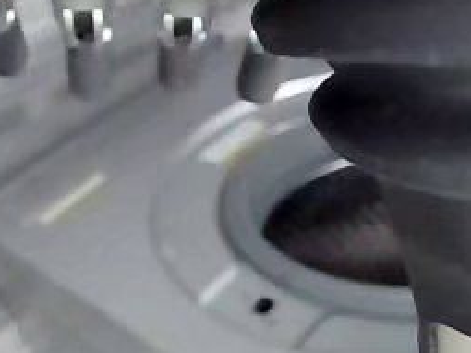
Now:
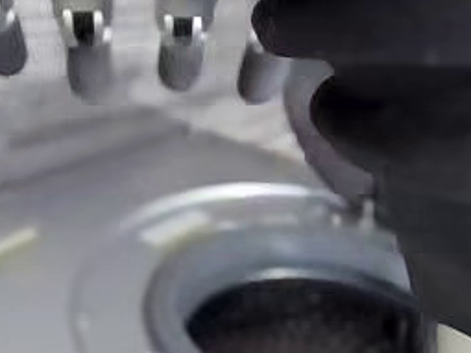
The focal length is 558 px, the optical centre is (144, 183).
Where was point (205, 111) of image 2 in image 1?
[240, 14]
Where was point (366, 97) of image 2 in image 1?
on the gripper
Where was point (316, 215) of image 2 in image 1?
hidden
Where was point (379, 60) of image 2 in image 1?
on the gripper
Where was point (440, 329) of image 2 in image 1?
on the gripper
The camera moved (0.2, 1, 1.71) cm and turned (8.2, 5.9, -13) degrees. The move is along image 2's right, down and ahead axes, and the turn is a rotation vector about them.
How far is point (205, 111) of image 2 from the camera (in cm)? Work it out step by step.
Same point in image 1: (240, 14)
Lens distortion: small
Without the rotation = (240, 14) rotated by (-8.2, -5.9, 13) degrees = (205, 117)
Shift in y = 117 − 111 = 6 px, too small to triangulate
Depth by eye ≈ 100.3 cm
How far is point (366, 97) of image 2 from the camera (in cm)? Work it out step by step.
Same point in image 1: it moves with the camera, so can't triangulate
Depth by eye ≈ 7.1 cm
